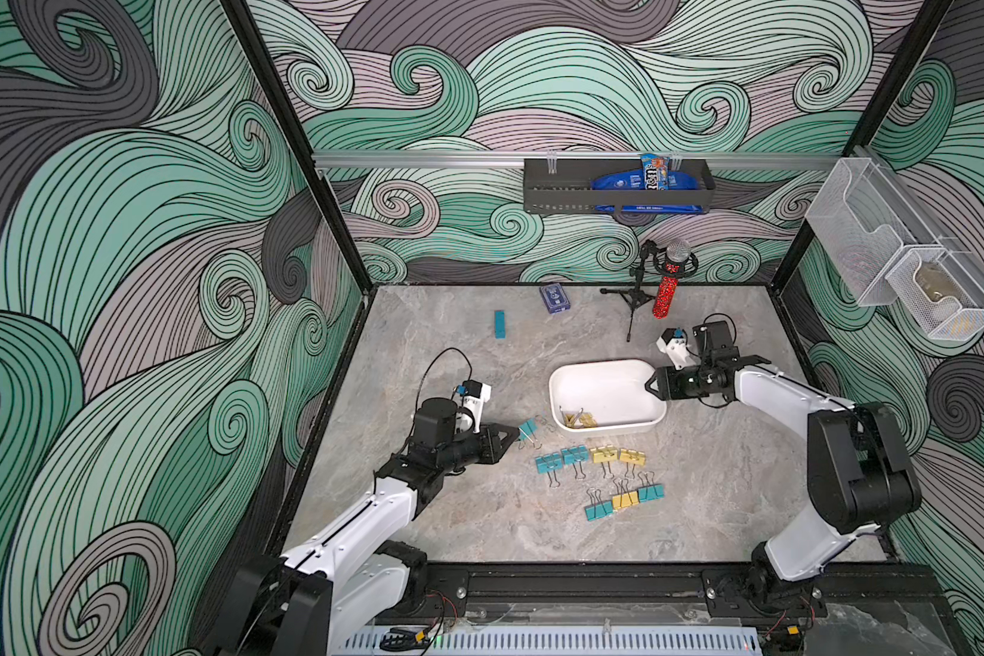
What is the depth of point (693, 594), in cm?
75.8
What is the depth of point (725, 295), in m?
1.22
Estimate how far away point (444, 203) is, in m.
1.08
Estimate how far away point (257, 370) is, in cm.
82.7
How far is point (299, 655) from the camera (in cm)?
39.3
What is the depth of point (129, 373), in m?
0.57
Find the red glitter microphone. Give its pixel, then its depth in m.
(679, 250), 0.920 m
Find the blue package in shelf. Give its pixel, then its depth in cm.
(634, 179), 93.8 cm
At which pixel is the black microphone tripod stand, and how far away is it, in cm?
(644, 265), 104.7 cm
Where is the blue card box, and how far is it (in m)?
(556, 299), 1.180 m
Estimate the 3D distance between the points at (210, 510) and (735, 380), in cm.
87.3
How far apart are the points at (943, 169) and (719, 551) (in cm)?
77.8
